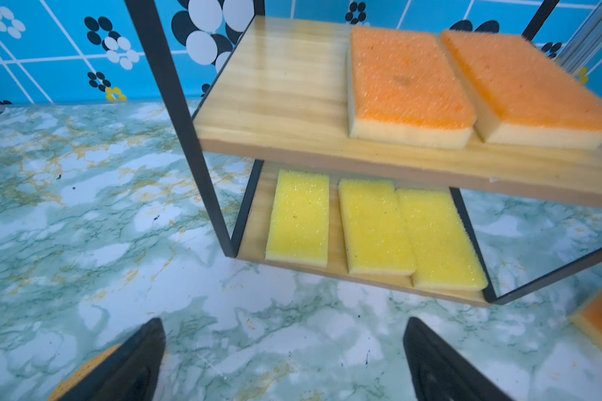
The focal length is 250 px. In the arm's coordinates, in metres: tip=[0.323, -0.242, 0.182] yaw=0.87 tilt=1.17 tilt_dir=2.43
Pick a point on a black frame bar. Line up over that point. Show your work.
Black frame bar: at (141, 14)
Where the gripper would land: (273, 378)
Offset right in the picture: about -0.062 m
Offset up in the picture: about 0.098 m
Picture right, in the arm's axes = (cos(yaw), sin(yaw)) = (cos(0.87), sin(0.87)) = (0.645, 0.764)
Picture up, in the arm's axes = (-sin(yaw), cos(yaw)) = (-0.764, 0.645)
Move = offset right * picture right + offset up * picture up = -0.062 * (0.645, 0.764) + 0.098 * (-0.764, 0.645) = (-0.115, 0.016) m
Target = tip + move = (0.323, -0.242) + (-0.115, 0.016) = (0.208, -0.226) m
Distance to move = sqrt((-0.115)^2 + 0.016^2) = 0.116 m
Already lined up (within 0.02 m)? 0.116 >= 0.02, so no
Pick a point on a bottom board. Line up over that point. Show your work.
Bottom board: at (254, 242)
Where the gripper would land: (273, 378)
Offset right in the picture: about -0.026 m
Offset up in the picture: about 0.124 m
Picture right, in the arm's axes = (cos(yaw), sin(yaw)) = (cos(0.87), sin(0.87)) = (0.645, 0.764)
Picture up, in the arm's axes = (-sin(yaw), cos(yaw)) = (-0.764, 0.645)
Move = offset right * picture right + offset up * picture up = -0.026 * (0.645, 0.764) + 0.124 * (-0.764, 0.645) = (-0.112, 0.060) m
Target = tip + move = (0.323, -0.242) + (-0.112, 0.060) = (0.211, -0.182) m
Distance to move = sqrt((-0.112)^2 + 0.060^2) = 0.127 m
Already lined up (within 0.02 m)? 0.127 >= 0.02, so no
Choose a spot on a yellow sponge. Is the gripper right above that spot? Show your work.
Yellow sponge: at (298, 236)
Where the gripper would land: (273, 378)
Offset right in the picture: about 0.025 m
Offset up in the picture: about 0.118 m
Picture right, in the arm's axes = (cos(yaw), sin(yaw)) = (cos(0.87), sin(0.87)) = (0.645, 0.764)
Picture up, in the arm's axes = (-sin(yaw), cos(yaw)) = (-0.764, 0.645)
Move = offset right * picture right + offset up * picture up = 0.025 * (0.645, 0.764) + 0.118 * (-0.764, 0.645) = (-0.074, 0.095) m
Target = tip + move = (0.323, -0.242) + (-0.074, 0.095) = (0.249, -0.147) m
Distance to move = sqrt((-0.074)^2 + 0.095^2) = 0.120 m
Lined up (within 0.02 m)? 0.120 >= 0.02, so no
